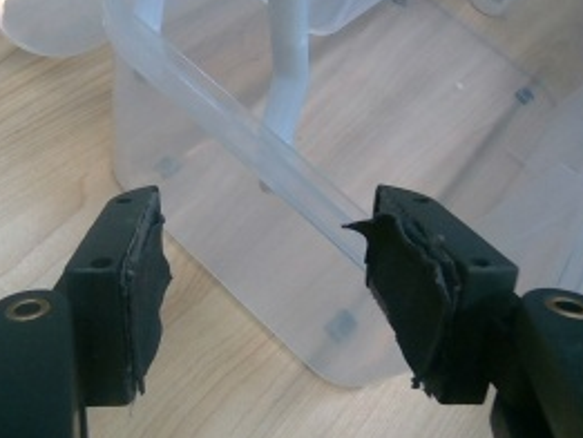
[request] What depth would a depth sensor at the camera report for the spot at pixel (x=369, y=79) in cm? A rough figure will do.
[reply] 33 centimeters
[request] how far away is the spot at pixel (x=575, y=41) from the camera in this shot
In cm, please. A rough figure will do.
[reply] 45 centimeters
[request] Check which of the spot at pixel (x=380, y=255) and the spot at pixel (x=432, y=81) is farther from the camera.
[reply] the spot at pixel (x=432, y=81)
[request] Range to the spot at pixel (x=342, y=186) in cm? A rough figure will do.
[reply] 28 centimeters
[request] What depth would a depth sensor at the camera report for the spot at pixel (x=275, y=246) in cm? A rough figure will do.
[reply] 24 centimeters
